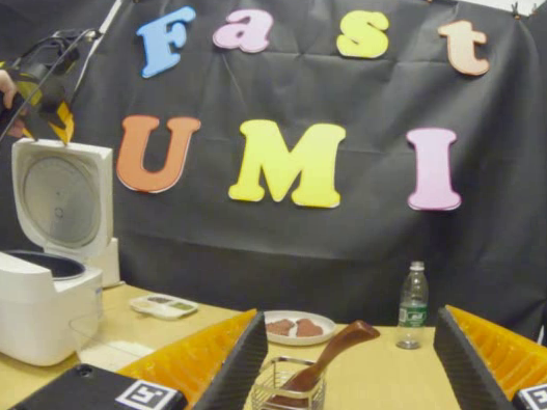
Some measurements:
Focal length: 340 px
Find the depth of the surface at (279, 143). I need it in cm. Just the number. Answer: 105.1
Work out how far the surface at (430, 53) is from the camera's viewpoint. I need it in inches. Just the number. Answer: 38.5
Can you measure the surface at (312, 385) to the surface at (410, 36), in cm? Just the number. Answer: 124.7
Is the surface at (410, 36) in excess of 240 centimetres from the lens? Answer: No
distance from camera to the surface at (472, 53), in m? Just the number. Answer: 0.937
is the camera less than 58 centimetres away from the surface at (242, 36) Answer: No
